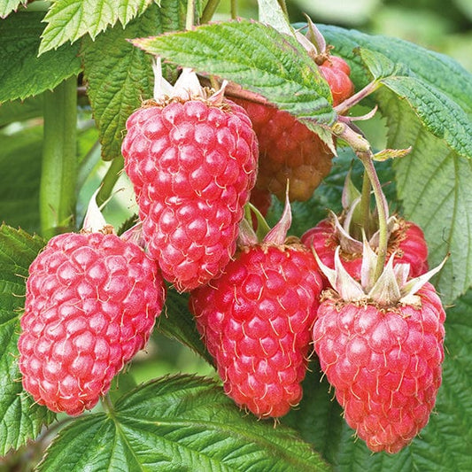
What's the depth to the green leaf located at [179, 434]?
10.3 in

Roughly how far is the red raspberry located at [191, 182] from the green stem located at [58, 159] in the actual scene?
2.5 in

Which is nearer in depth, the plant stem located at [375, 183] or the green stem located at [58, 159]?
the plant stem

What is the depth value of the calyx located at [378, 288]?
9.5 in

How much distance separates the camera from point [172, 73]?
9.9 in

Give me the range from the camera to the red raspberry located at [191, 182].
9.1 in

